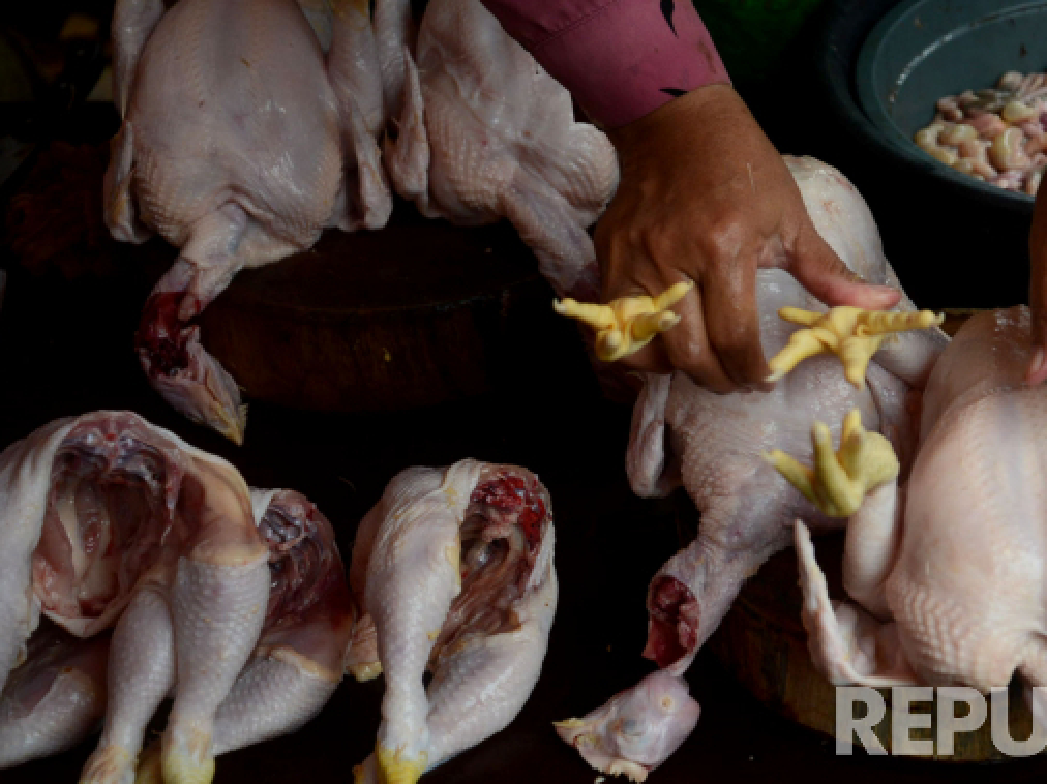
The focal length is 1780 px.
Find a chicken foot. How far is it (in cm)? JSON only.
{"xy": [625, 319], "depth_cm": 95.8}
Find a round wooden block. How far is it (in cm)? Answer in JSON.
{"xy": [816, 700], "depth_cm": 104.9}
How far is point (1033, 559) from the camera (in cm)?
92.5
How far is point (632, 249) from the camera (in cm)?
100.9
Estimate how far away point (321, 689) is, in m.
1.088
